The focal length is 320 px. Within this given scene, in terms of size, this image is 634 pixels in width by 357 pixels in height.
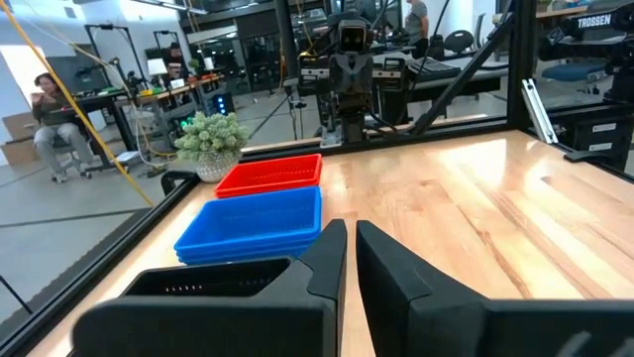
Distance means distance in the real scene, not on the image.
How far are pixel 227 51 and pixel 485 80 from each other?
4265 mm

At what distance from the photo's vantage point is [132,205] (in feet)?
10.129

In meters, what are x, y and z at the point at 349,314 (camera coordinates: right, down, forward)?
(0.028, 0.125, 0.302)

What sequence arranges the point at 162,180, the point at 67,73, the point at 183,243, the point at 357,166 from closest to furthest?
the point at 183,243, the point at 357,166, the point at 162,180, the point at 67,73

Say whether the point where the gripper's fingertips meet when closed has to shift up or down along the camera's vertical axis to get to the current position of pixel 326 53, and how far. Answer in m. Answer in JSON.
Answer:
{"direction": "up", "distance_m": 0.247}

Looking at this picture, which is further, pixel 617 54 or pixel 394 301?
pixel 617 54

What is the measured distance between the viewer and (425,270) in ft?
0.227

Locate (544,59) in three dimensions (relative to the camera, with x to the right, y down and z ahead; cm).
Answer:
(61.3, -33.5, 86.7)

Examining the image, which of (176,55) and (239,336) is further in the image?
(176,55)

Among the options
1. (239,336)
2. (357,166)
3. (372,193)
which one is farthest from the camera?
(357,166)

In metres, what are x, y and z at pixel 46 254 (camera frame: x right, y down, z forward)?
(-2.112, 0.560, 2.450)

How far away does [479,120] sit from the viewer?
752mm

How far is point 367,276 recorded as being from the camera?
0.085m

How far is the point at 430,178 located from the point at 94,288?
0.519 meters

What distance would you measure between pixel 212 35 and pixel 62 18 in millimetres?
1832

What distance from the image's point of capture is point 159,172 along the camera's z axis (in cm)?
398.9

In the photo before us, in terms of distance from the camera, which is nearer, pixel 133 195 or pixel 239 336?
pixel 239 336

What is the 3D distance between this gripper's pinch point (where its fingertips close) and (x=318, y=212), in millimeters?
236

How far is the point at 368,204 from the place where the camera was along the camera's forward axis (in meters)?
0.498

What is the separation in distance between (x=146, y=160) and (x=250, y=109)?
1.629 metres

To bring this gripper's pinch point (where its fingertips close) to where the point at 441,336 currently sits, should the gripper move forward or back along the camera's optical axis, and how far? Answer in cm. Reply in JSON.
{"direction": "back", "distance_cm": 6.4}

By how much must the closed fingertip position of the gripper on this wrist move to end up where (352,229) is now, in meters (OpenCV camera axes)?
(0.034, 0.046, 0.329)

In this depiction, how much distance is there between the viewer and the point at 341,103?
0.698m

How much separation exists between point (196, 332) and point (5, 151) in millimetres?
6447

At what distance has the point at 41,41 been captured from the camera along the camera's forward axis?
399.9cm

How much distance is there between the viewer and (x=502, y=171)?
0.525 meters

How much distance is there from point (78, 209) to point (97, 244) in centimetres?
109.7
